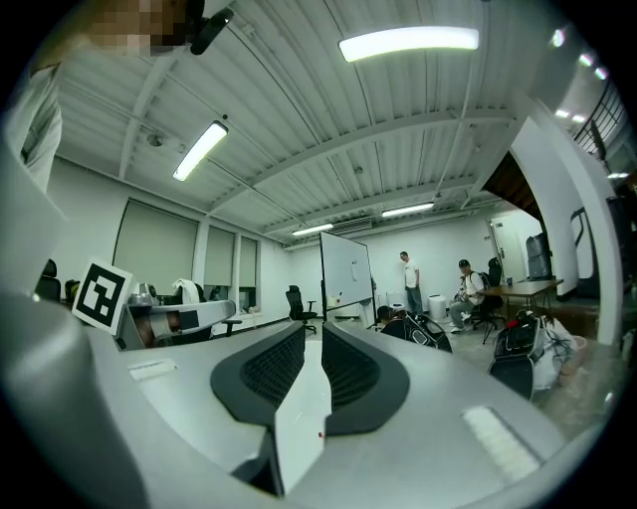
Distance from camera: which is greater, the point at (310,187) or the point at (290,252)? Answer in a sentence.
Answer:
Comparing the point at (290,252) and the point at (310,187), the more distant object is the point at (290,252).
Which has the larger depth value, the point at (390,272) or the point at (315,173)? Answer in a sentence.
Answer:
Ranking the point at (390,272) and the point at (315,173) by depth, the farther comes out as the point at (390,272).
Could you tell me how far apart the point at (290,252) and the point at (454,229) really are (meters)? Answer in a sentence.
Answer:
The straight-line distance between the point at (290,252) and the point at (454,229) is 5.13 m.
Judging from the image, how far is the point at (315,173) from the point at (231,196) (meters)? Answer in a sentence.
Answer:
The straight-line distance between the point at (315,173) and the point at (231,196) is 1.54 m.
